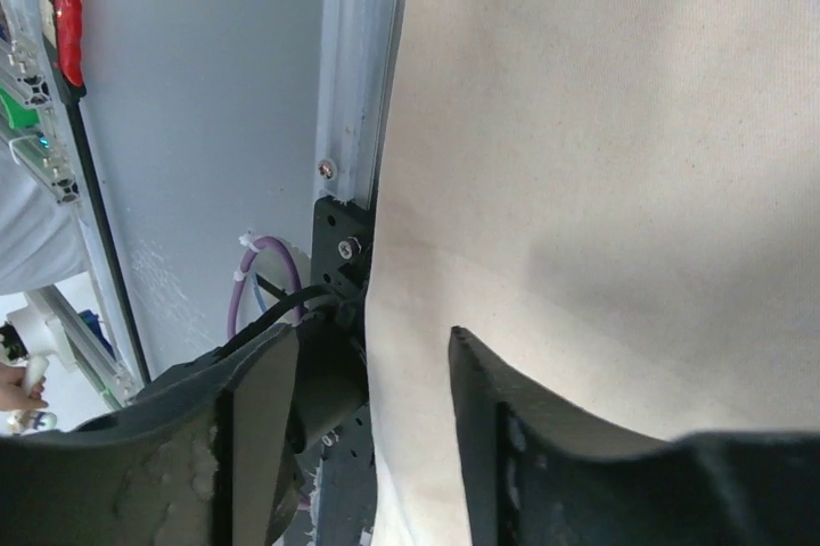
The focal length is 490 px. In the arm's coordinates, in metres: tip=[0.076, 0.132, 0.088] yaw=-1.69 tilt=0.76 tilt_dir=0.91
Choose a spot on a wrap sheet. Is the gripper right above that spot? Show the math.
Wrap sheet: pixel (625, 221)
Where the gripper would land: (506, 240)
Gap right in the picture: about 0.045 m
Gap up in the picture: about 0.021 m
Picture right, in the arm's axes = (cos(yaw), sin(yaw)) = (cos(-1.69), sin(-1.69)) = (-0.119, -0.993)
Picture up, in the arm's axes = (-sin(yaw), cos(yaw)) = (0.993, -0.119)
Move = gap right * picture right + gap up * picture up = 0.045 * (-0.119, -0.993) + 0.021 * (0.993, -0.119) = (0.015, -0.047) m
New position = tip + move = (0.076, 0.132) + (0.015, -0.047) = (0.091, 0.085) m
Length of the move = sqrt(0.015^2 + (-0.047)^2) = 0.049 m
Lined up (within 0.02 m)? 0.049 >= 0.02, so no
